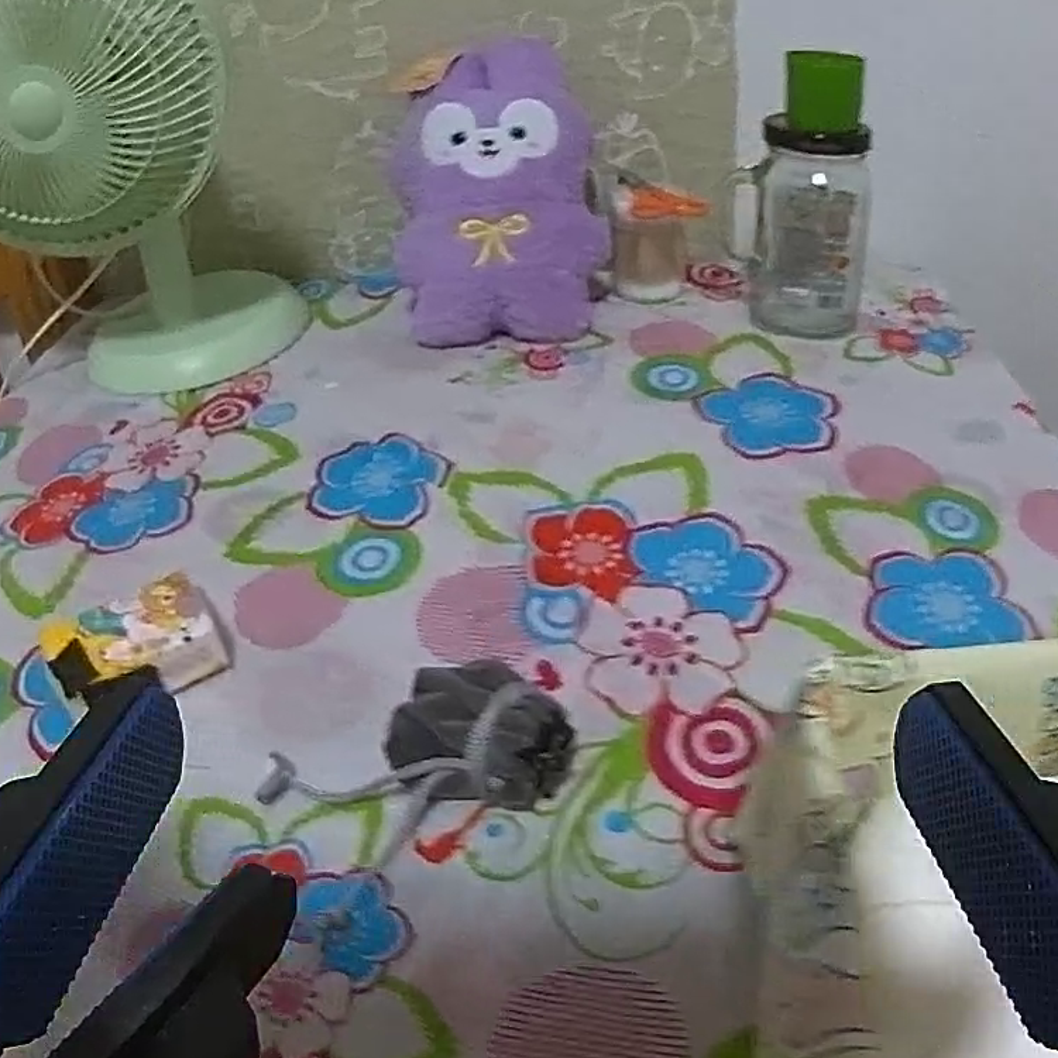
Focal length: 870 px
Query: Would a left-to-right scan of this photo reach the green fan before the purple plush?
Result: Yes.
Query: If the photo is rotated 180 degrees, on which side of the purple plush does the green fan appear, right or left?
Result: Right.
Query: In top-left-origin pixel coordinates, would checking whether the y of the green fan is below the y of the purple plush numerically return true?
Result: Yes.
